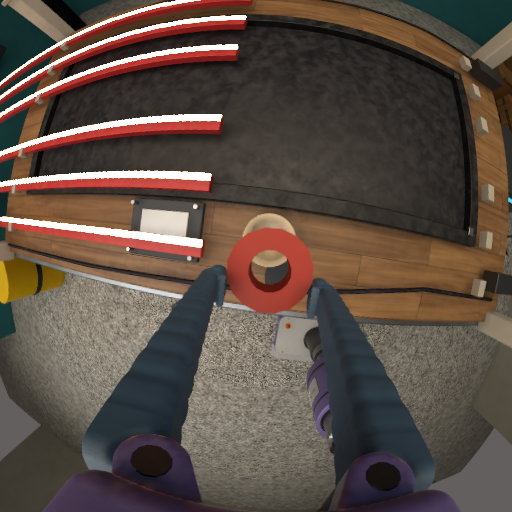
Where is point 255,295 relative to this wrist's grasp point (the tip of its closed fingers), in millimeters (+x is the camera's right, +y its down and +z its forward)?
(-15, 5, -7)

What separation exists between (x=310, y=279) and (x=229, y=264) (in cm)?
10.3

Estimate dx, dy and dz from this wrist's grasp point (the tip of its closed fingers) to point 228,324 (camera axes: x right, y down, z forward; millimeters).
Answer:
(-235, 505, 1512)

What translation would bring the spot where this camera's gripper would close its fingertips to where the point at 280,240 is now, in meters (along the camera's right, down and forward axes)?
(0.015, -0.064, -0.015)

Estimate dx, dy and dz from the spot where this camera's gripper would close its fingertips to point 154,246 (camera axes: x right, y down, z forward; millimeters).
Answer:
(-367, -78, 460)

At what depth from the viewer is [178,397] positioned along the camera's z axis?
0.221 feet

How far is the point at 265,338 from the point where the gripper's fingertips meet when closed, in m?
1.63

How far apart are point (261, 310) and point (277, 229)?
0.342 ft

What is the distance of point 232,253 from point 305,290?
103mm

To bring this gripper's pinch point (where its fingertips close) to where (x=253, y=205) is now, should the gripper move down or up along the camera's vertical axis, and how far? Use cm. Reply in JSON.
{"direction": "up", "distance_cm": 22.6}

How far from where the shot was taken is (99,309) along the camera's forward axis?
6.184ft

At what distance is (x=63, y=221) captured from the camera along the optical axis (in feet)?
2.89

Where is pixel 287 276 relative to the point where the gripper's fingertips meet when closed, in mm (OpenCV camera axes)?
(28, -17, 16)

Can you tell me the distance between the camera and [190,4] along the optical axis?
0.64m

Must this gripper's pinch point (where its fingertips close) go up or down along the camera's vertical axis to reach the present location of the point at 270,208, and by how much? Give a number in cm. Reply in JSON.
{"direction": "up", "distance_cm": 21.4}

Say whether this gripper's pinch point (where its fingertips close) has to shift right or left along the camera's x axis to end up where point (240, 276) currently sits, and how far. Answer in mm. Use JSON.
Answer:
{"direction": "left", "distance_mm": 34}

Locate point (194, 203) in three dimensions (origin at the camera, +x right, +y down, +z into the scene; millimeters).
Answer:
(-221, -189, 806)

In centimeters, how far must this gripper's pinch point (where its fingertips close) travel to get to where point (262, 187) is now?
53.6

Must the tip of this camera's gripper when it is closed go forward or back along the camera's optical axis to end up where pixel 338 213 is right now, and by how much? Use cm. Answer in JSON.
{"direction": "forward", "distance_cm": 44.9}

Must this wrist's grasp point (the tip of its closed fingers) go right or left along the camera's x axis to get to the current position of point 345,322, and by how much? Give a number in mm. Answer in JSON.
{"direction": "right", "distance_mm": 50}
